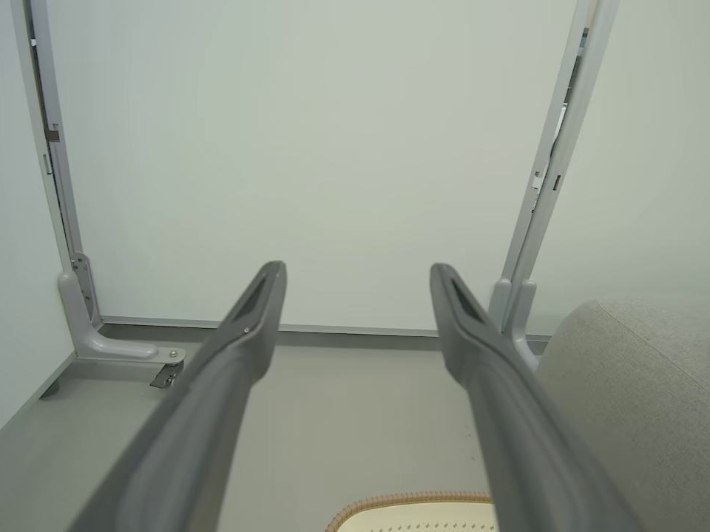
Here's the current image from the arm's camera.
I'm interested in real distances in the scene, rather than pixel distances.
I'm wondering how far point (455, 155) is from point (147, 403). That's roughly 80.7cm.
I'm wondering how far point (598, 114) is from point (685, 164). That's roughly 27.0cm.
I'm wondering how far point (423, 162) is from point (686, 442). That's roughly 59.3cm.
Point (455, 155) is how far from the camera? Approximately 75.1cm.
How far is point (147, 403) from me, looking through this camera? Its depth is about 71.9cm.
